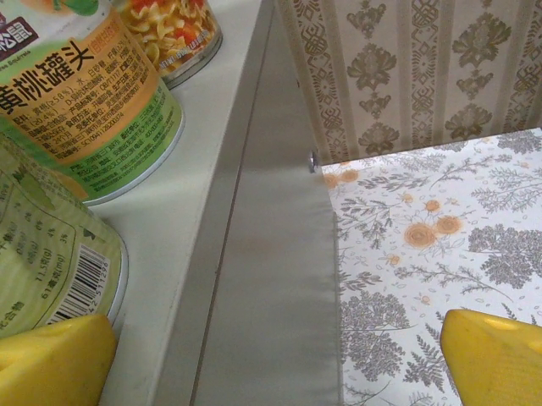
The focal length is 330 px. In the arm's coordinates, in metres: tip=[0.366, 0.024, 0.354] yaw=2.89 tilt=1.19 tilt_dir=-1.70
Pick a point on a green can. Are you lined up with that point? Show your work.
Green can: pixel (42, 246)
Spot straight below the gripper: below the image
Error right in the image ≈ -0.050 m
Error up in the image ≈ 0.013 m
Image right, in the arm's axes = (cos(yaw), sin(yaw)) = (cos(2.89), sin(2.89)) = (-0.969, 0.249)
Image up, in the arm's axes = (-sin(yaw), cos(yaw)) = (-0.249, -0.969)
Move = error right × image right + error up × image up = -0.050 × (-0.969, 0.249) + 0.013 × (-0.249, -0.969) = (0.045, -0.025) m
New position = tip + move = (0.366, 0.024) + (0.045, -0.025) = (0.411, -0.001) m
Length of the move = √(0.045² + (-0.025)²) = 0.051 m
Lined up (within 0.02 m)? 0.051 ≥ 0.02, so no
